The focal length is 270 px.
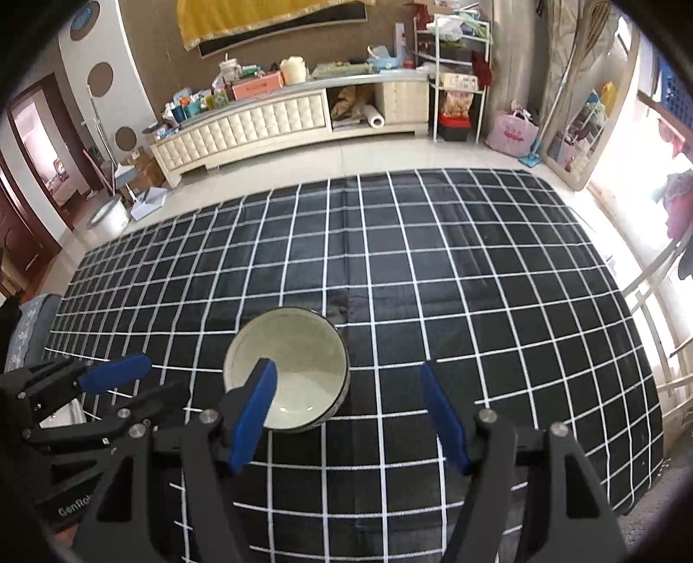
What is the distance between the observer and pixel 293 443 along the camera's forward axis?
21.1 centimetres

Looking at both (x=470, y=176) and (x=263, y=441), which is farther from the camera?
(x=470, y=176)

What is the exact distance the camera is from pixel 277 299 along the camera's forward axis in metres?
0.30

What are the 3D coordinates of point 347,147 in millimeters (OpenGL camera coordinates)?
(-3, 847, -1370)

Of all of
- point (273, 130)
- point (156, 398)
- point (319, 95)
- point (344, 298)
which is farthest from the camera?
point (273, 130)

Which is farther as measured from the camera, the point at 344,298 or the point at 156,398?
the point at 344,298

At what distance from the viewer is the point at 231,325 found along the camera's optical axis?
0.29 meters

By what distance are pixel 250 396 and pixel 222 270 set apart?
0.30 meters

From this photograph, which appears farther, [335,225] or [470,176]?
[470,176]

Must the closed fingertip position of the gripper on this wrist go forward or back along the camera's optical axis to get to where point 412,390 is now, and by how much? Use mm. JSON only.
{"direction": "forward", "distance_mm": 99}

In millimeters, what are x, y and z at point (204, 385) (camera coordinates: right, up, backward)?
(-158, -100, -248)

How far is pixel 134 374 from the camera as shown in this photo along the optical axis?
0.13m

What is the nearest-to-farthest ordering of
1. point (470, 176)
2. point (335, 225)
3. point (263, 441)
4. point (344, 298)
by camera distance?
point (263, 441) < point (344, 298) < point (335, 225) < point (470, 176)

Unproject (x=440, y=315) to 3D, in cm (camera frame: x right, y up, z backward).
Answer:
(9.7, -2.2, -26.7)

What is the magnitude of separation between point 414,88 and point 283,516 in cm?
171.9

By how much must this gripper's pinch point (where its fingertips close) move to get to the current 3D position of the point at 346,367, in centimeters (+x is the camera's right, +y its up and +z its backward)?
(-0.2, -1.8, -6.2)

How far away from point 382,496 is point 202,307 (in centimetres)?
29.8

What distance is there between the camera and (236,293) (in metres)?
0.31

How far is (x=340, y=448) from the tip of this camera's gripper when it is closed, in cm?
12.6

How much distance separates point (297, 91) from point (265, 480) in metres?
1.56

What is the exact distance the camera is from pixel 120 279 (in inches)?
14.51

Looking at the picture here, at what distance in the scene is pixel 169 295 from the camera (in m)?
0.33

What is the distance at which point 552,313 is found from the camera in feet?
0.81

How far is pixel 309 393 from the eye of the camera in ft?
0.76

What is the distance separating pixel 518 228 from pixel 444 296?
183 mm

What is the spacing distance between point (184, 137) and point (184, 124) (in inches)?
3.63

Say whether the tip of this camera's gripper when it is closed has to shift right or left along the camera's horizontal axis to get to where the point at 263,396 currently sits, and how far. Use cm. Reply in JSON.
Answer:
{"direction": "left", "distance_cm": 3.5}
